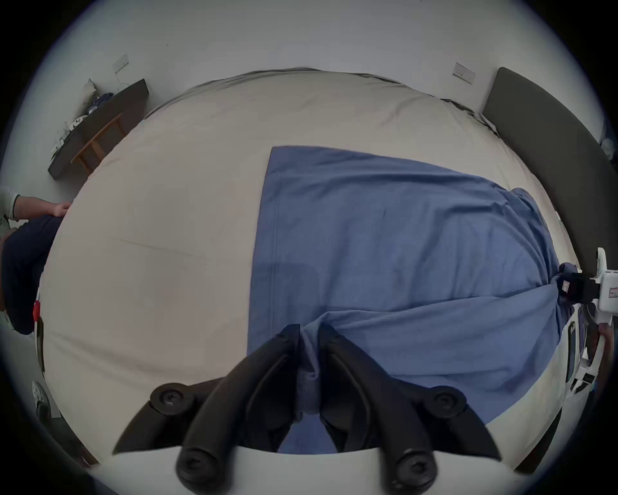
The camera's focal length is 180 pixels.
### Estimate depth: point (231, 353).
11.4 cm

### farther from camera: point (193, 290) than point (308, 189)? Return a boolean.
False

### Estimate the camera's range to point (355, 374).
6.0 cm

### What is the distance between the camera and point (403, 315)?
12.9 cm

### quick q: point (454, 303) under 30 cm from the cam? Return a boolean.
True

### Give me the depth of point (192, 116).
34.8 cm

